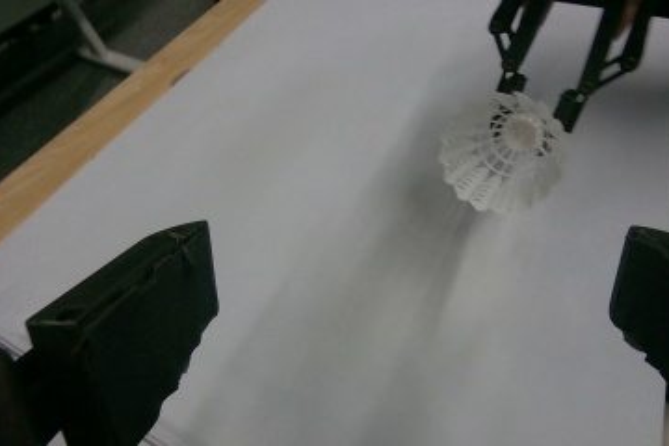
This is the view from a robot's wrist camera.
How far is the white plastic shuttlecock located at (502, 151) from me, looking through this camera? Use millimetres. Close to 240 mm.
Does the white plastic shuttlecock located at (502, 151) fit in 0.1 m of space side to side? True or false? True.
